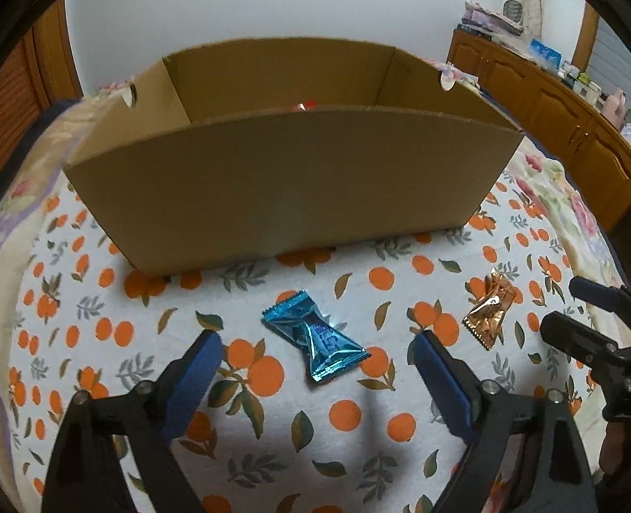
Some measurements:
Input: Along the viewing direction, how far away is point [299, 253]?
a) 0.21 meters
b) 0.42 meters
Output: a
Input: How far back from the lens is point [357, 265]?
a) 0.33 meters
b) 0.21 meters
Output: b
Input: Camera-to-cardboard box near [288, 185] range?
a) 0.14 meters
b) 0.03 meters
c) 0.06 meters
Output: a
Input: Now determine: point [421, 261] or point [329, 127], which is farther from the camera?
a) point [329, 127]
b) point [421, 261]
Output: b
